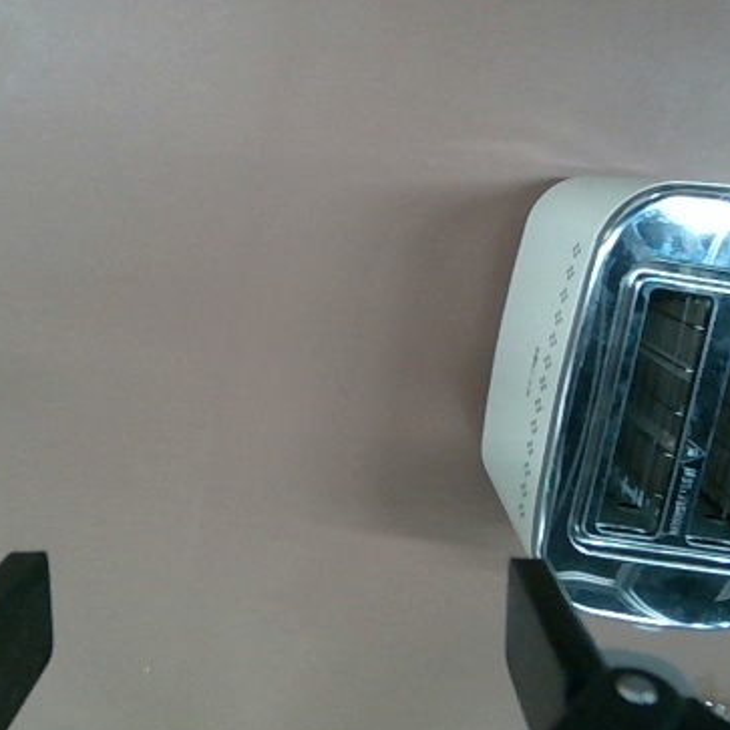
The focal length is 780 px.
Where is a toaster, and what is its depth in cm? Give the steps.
Position in the image: (682, 318)
Edge pixels: (611, 617), (713, 186)
Apparent span = sqrt((713 - 611)^2 + (617 - 186)^2) = 443 px
True span ≈ 24.3 cm
Depth = focal length * true span / apparent span = 780 * 24.3 / 443 = 42.8 cm
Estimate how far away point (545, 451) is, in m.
0.427
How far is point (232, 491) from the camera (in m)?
0.611
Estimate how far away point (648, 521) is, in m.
0.432
